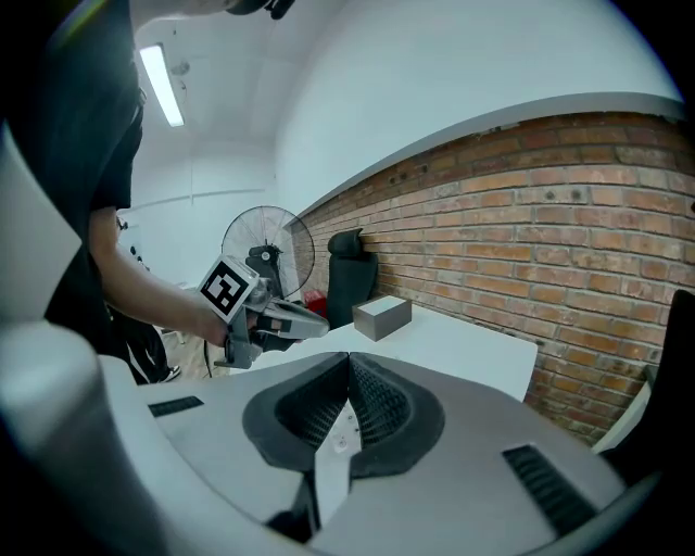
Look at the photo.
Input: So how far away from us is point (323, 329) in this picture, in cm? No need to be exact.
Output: 23 centimeters.
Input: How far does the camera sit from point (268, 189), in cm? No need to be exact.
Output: 255 centimeters.
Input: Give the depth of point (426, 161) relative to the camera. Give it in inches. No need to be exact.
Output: 23 inches.
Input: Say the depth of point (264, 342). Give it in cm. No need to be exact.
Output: 25 centimeters.
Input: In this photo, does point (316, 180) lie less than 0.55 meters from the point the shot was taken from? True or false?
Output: False.
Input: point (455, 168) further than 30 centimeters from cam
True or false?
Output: True.
